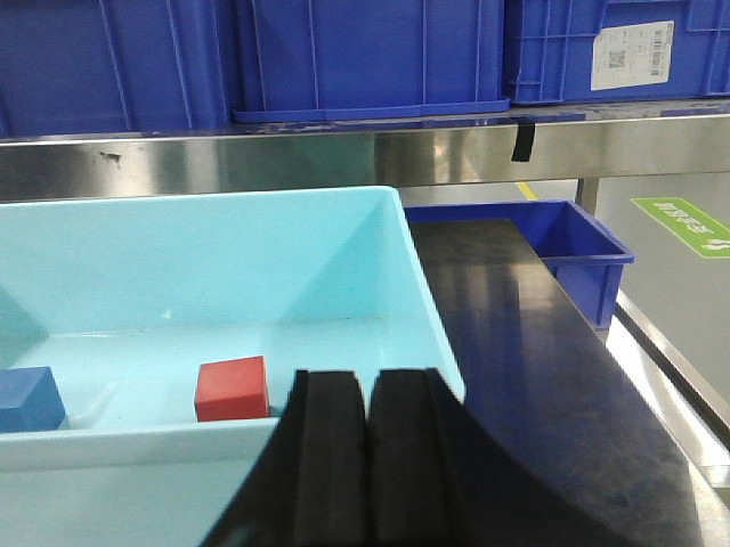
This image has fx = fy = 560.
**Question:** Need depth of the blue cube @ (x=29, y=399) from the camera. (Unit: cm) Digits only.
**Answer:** 29.0

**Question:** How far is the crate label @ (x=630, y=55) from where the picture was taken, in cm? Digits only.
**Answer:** 70.5

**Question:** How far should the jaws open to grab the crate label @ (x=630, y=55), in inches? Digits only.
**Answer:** 4.0

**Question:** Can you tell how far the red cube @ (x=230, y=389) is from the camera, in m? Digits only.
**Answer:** 0.292

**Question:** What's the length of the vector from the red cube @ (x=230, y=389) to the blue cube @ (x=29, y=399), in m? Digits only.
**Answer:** 0.102

